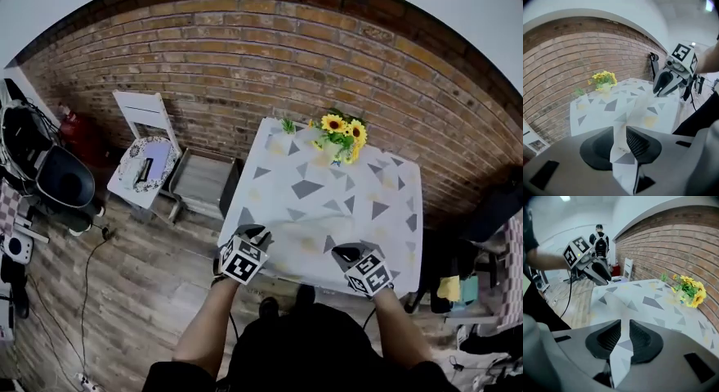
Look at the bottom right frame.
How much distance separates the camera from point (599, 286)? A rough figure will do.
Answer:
40 centimetres
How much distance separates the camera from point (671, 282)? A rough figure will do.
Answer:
38 centimetres
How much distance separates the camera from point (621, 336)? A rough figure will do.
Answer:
16 centimetres
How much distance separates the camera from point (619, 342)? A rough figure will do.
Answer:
15 centimetres
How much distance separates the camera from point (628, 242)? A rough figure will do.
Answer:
93 centimetres
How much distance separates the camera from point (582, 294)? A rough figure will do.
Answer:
148 centimetres
